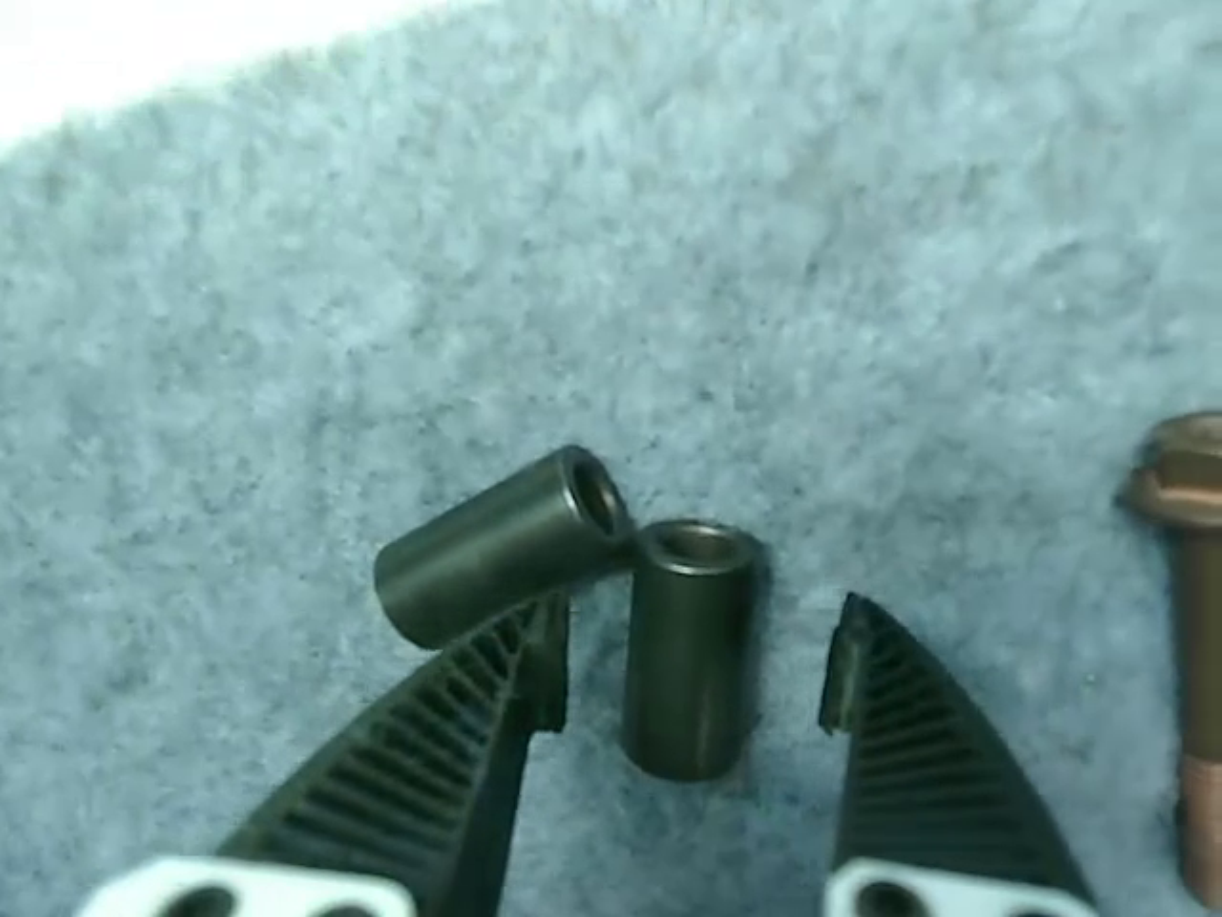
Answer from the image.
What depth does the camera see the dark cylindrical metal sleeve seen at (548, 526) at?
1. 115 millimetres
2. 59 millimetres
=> 1.
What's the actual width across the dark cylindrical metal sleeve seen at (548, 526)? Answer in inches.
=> 0.6 inches
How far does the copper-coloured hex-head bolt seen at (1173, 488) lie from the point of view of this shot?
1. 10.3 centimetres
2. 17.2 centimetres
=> 1.
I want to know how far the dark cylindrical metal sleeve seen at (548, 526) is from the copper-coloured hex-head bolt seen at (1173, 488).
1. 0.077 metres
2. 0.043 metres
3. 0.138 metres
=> 1.
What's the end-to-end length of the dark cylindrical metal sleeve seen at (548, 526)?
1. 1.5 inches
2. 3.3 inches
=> 1.
